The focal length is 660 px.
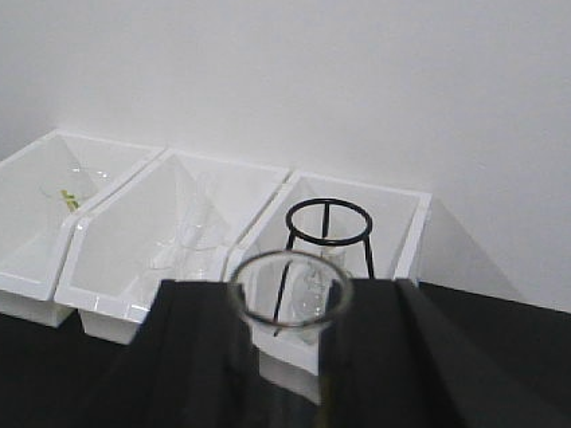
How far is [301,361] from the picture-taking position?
0.324ft

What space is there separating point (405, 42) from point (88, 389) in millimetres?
443

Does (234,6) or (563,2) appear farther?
(234,6)

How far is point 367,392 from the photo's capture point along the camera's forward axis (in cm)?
9.2

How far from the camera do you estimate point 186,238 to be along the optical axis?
812mm

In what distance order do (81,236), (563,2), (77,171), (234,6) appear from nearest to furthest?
(563,2)
(81,236)
(234,6)
(77,171)

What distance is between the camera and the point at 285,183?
72.8 cm

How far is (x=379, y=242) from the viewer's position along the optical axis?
28.58 inches

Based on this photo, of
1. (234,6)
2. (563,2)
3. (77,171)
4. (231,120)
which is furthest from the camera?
(77,171)

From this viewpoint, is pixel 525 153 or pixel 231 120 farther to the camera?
pixel 231 120

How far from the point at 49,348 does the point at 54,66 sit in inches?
13.45

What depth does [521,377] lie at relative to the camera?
64.2cm

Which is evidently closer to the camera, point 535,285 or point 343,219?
point 343,219

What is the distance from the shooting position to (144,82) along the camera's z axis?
30.02 inches

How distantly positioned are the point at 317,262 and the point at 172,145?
70.2 centimetres

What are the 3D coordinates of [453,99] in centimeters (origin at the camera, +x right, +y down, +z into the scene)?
(16.8, -11.5, 65.9)

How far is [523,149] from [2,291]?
53.9 centimetres

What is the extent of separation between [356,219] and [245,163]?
183 mm

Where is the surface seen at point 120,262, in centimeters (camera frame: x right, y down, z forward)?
(-17.6, 5.1, 70.8)

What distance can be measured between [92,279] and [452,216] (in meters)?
0.381

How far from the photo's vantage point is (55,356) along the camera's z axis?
25.41 inches

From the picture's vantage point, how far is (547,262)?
712mm

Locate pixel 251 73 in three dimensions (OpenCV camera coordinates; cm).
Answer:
(-3.8, -15.5, 71.4)
